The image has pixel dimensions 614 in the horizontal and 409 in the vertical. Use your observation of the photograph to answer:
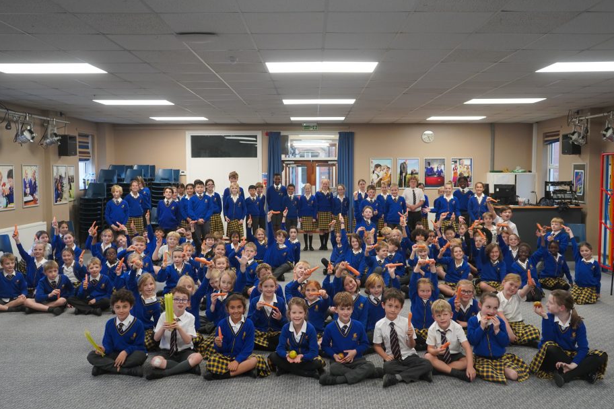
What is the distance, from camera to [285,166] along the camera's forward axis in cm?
1277

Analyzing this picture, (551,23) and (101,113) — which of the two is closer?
(551,23)

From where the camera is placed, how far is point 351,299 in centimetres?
414

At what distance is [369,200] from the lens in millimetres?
9459

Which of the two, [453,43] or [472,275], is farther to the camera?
[472,275]

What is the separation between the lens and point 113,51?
4.83 meters

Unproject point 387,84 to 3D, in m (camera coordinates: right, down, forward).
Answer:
(1.09, -1.63, 6.61)

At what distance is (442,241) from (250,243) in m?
3.35

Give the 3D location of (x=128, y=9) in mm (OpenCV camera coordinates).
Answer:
(-1311, -1430, 3596)

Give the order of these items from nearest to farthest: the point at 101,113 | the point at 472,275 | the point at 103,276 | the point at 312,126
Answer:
the point at 103,276, the point at 472,275, the point at 101,113, the point at 312,126

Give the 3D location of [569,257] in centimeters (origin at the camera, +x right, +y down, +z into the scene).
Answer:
(494, 101, 915)

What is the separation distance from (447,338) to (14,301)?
518cm

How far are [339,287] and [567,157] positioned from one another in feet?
23.5

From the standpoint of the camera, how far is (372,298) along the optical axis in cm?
479

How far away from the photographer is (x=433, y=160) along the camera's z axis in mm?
12399

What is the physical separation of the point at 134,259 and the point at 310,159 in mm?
7617

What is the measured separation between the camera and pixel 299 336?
407cm

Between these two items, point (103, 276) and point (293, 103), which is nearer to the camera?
point (103, 276)

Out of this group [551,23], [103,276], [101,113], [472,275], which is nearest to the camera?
[551,23]

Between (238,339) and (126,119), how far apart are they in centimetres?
851

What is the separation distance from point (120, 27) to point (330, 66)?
7.75 ft

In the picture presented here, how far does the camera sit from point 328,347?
422 cm

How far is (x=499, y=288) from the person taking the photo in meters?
6.32
